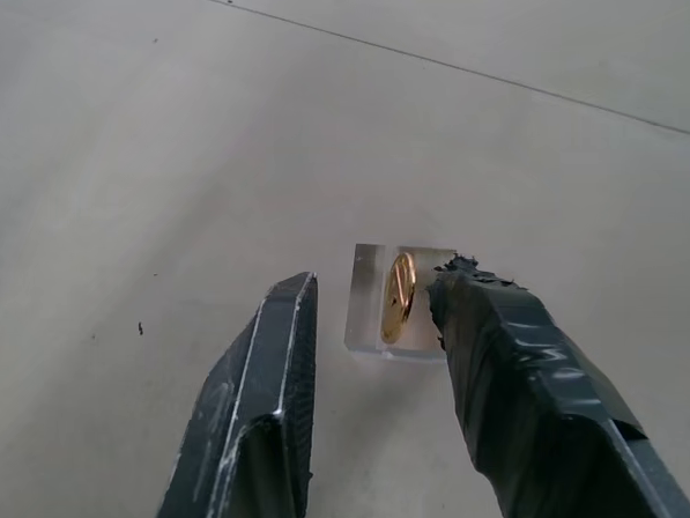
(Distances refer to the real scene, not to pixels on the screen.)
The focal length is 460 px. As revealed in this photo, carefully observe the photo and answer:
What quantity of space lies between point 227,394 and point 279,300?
0.065 feet

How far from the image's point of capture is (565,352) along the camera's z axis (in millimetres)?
65

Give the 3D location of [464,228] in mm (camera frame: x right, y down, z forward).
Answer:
(37, -10, 143)

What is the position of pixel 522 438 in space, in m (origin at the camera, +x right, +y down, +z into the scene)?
(0.025, 0.025, 0.064)

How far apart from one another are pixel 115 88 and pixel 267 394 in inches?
6.92

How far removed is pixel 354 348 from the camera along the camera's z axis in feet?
0.424

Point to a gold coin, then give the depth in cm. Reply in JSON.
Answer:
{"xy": [399, 296], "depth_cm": 11.0}

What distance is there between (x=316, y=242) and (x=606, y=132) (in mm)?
106

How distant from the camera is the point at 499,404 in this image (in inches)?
2.71

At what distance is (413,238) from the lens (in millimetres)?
143

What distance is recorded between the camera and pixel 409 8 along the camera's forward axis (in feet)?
0.623

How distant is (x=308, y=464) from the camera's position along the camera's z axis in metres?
0.074

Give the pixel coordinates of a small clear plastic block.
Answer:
(366, 311)

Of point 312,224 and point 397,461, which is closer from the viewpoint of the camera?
point 397,461

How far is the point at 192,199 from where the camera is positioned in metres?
0.158

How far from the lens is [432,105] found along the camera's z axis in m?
0.167

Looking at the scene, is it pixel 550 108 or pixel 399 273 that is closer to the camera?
pixel 399 273

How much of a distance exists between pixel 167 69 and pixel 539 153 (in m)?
0.151

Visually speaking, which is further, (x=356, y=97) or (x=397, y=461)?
(x=356, y=97)
